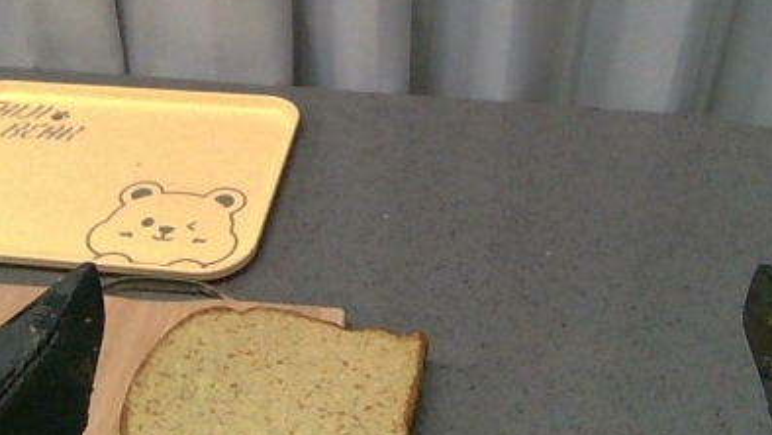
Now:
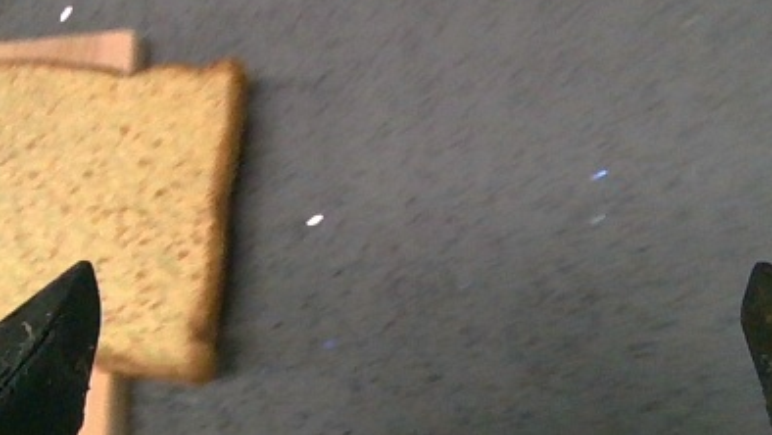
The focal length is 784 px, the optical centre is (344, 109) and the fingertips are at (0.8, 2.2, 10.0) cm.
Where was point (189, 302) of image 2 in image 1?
out of view
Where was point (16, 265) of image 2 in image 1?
out of view
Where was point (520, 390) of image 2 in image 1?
out of view
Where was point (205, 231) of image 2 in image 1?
out of view
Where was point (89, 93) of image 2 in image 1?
[321, 336]
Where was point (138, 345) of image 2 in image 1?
out of view
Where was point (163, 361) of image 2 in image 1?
out of view
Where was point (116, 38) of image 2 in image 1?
[332, 310]
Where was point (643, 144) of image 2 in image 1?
out of view
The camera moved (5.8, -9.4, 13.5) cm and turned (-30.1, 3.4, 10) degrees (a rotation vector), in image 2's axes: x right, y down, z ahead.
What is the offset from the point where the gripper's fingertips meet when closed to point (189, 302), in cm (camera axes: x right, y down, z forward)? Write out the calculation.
Match in image 1: out of view, so can't triangulate
Depth by eye: about 24.9 cm
Right of the camera = (x - centre x) * depth / focal length = (189 - 344) * 24.9 / 784 = -4.9 cm
Down from the camera = (y - centre y) * depth / focal length = (302 - 109) * 24.9 / 784 = 6.1 cm
Offset = (right, down, depth) - fingertips = (-4.9, 6.1, 24.9) - (0.8, 2.2, 10.0) = (-5.7, 3.9, 14.9) cm
Between the fingers? no
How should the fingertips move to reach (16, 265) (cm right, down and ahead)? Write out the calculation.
Match in image 1: out of view, so can't triangulate
Depth by eye: about 26.0 cm
Right of the camera = (x - centre x) * depth / focal length = (16 - 344) * 26.0 / 784 = -10.9 cm
Down from the camera = (y - centre y) * depth / focal length = (265 - 109) * 26.0 / 784 = 5.2 cm
Offset = (right, down, depth) - fingertips = (-10.9, 5.2, 26.0) - (0.8, 2.2, 10.0) = (-11.7, 3.0, 16.0) cm
Between the fingers? no
